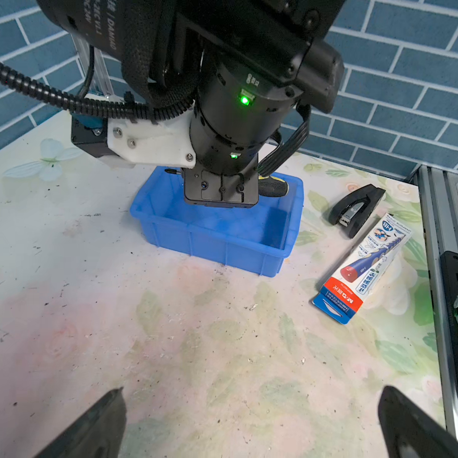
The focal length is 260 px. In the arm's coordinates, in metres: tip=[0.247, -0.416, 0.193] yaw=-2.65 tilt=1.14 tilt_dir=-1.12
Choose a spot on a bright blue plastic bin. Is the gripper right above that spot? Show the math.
Bright blue plastic bin: pixel (257, 247)
Going straight down, the gripper lands at: (232, 433)
Offset right in the image ≈ 0.020 m
Offset up in the image ≈ 0.158 m
Image right, in the arm's axes = (cos(yaw), sin(yaw)) = (cos(-2.65), sin(-2.65)) = (-0.882, -0.472)
Image up, in the arm's axes = (-sin(yaw), cos(yaw)) = (0.472, -0.882)
Move = offset right · image right + offset up · image up = 0.020 · (-0.882, -0.472) + 0.158 · (0.472, -0.882) = (0.057, -0.149) m
Target = tip + move = (0.247, -0.416) + (0.057, -0.149) = (0.304, -0.565) m
Distance to move = √(0.057² + (-0.149)²) = 0.160 m
Lined up (within 0.02 m)? 0.160 ≥ 0.02, so no
